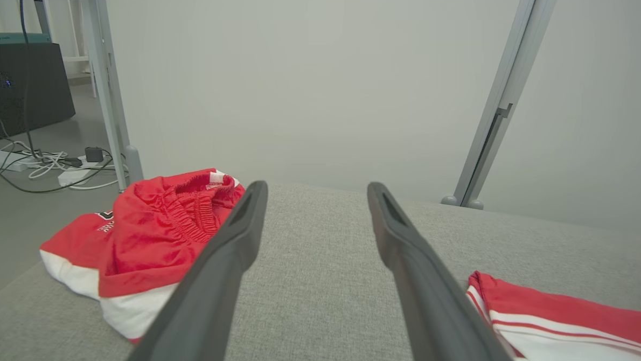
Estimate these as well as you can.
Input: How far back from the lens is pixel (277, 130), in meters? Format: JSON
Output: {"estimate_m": 0.714}
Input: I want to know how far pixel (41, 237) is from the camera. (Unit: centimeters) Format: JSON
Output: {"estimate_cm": 79.6}
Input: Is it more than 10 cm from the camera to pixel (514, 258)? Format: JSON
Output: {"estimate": true}
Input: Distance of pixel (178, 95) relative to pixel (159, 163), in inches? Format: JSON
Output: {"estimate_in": 9.5}
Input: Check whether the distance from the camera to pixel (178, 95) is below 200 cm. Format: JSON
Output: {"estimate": true}
